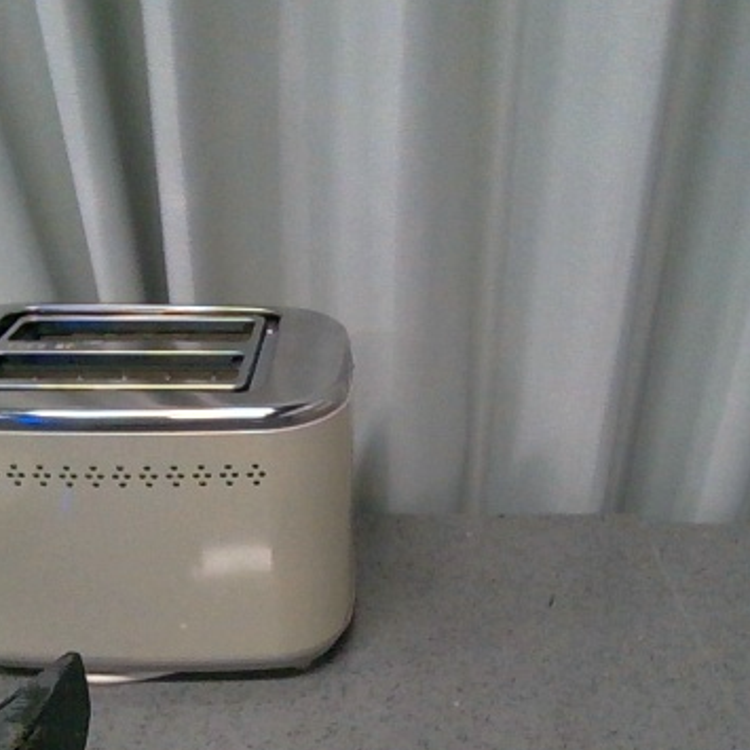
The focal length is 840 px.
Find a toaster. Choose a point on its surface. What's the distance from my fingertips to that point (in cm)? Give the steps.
Where the fingertips would meet: pixel (413, 677), depth: about 10.0 cm
Toaster: pixel (125, 489), depth: about 42.3 cm
Forward = object depth - fingertip depth = 42.3 - 10.0 = 32.3 cm
Right of the fingertips: about -11.9 cm
Down from the fingertips: about -2.2 cm
Total distance = sqrt(forward^2 + right^2 + down^2) = sqrt(32.3^2 + (-11.9)^2 + (-2.2)^2) = 34.5 cm
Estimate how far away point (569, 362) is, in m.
0.614
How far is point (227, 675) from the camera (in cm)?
50.9
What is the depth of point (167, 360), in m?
0.457
